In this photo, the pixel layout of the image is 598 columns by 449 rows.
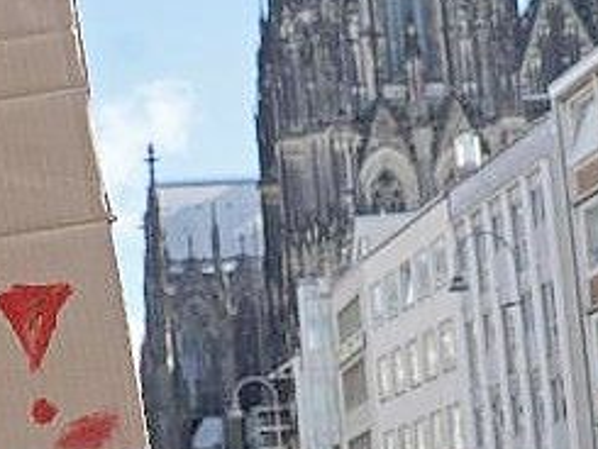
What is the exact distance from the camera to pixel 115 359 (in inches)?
101

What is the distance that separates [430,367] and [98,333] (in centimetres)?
5991

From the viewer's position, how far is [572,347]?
46225 mm

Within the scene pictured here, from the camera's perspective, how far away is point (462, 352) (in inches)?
2263

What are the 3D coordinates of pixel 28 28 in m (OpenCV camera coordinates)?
(-0.40, -0.29, 2.68)

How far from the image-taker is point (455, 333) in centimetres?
5843

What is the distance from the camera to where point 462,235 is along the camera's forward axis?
2226 inches

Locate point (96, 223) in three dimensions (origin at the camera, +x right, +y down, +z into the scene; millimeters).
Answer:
(-297, -1, 2627)

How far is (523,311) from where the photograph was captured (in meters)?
50.7

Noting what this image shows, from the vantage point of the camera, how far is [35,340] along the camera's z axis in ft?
8.41

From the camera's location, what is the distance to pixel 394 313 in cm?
6657

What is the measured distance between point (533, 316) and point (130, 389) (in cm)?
4789

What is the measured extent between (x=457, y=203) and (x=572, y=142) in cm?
1128

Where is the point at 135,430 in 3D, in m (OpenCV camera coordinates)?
(-0.23, 0.29, 2.55)

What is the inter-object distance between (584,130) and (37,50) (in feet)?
140

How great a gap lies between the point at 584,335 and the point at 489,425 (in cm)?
1066

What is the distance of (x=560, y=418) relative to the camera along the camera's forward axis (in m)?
49.3
